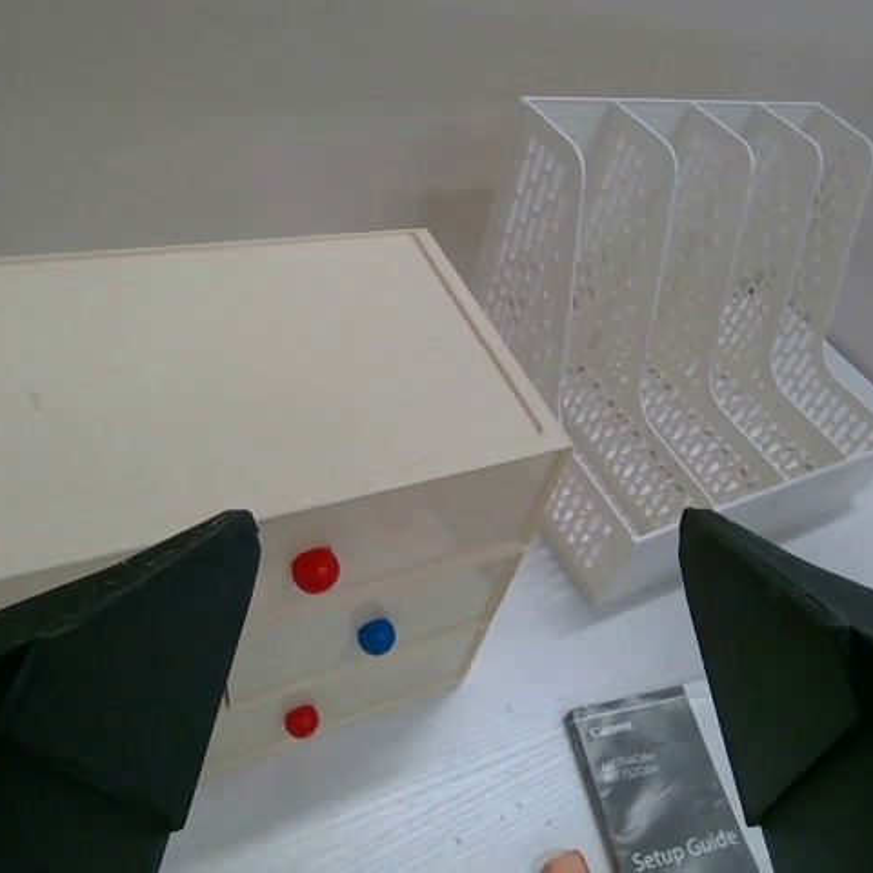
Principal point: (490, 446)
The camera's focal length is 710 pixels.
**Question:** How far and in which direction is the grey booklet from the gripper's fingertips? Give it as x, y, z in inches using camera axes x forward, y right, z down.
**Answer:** (12.2, 4.4, 8.0)

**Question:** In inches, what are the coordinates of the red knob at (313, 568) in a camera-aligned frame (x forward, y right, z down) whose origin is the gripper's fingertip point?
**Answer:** (5.2, -2.5, 1.3)

